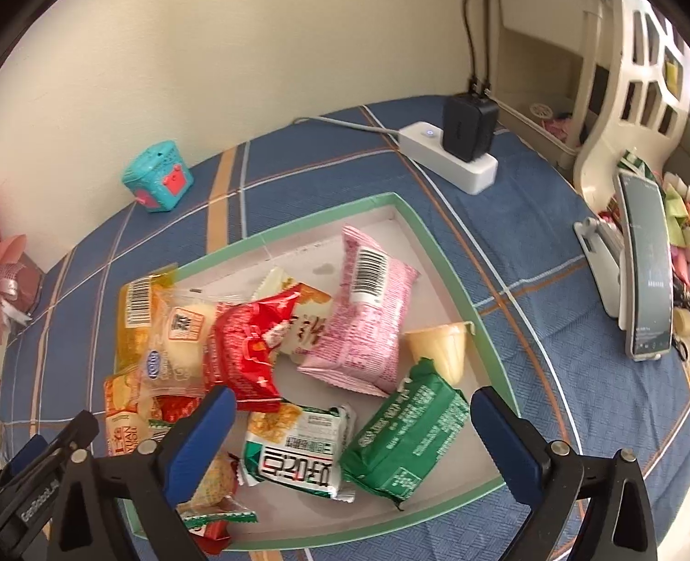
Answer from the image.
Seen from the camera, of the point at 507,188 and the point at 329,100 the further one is the point at 329,100.
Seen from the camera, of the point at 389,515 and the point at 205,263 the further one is the point at 205,263.
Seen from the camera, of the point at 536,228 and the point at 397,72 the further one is the point at 397,72.
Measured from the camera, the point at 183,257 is 280 mm away.
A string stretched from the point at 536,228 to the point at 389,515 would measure 275 mm.
